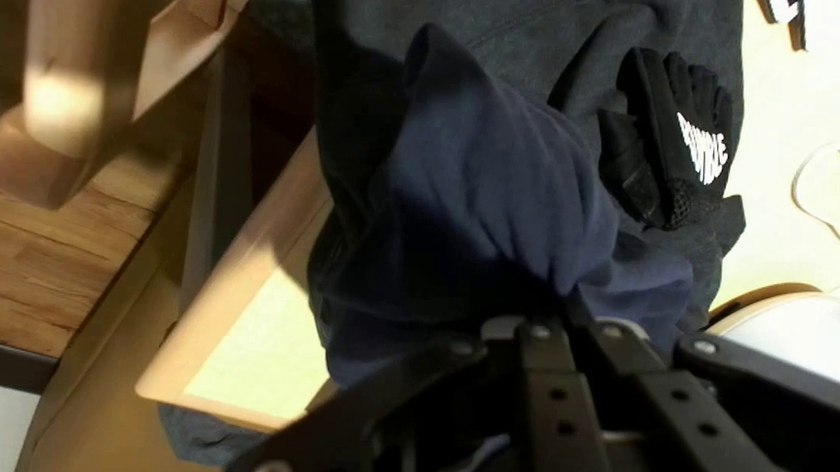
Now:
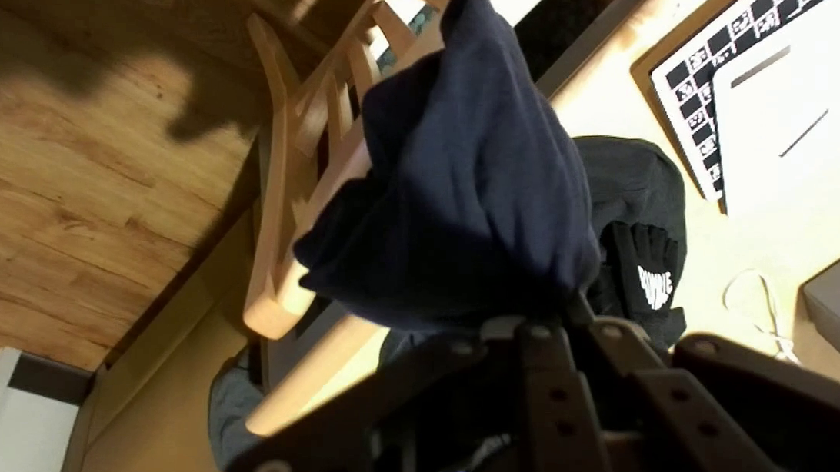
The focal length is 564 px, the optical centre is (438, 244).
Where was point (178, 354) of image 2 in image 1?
[121, 323]
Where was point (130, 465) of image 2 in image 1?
[73, 456]
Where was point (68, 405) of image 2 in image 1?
[27, 394]
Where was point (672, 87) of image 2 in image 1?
out of view
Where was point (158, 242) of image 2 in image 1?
[111, 205]
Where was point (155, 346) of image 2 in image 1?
[106, 320]
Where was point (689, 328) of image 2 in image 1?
[746, 236]
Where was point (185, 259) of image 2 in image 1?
[144, 224]
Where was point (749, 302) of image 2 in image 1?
[827, 195]
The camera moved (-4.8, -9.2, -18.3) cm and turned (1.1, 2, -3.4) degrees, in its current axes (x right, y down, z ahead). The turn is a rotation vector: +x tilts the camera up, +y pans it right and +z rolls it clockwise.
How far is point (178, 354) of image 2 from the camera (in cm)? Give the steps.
Match in image 1: (121, 323)
Lens distortion: small
With the camera's turn undone = (121, 323) rotated by (-1.1, -2, 3.4) degrees = (89, 316)
Parallax in x = 89 − 178 = -89 px
Pixels from centre = 89 − 438 = -349 px
Depth = (focal length × move right − pixels from centre × move ahead) / parallax = (564 × (-4.8) − (-349) × (-18.3)) / (-89) = (-2707.2 − 6386.7) / (-89) = -9093.9 / (-89) = 102.2 cm
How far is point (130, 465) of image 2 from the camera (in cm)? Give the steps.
Match in image 1: (73, 456)
Lens distortion: small
With the camera's turn undone = (73, 456) rotated by (-1.1, -2, 3.4) degrees = (29, 450)
Parallax in x = 29 − 130 = -101 px
Pixels from centre = 29 − 438 = -409 px
Depth = (focal length × move right − pixels from centre × move ahead) / parallax = (564 × (-4.8) − (-409) × (-18.3)) / (-101) = (-2707.2 − 7484.7) / (-101) = -10191.9 / (-101) = 100.9 cm
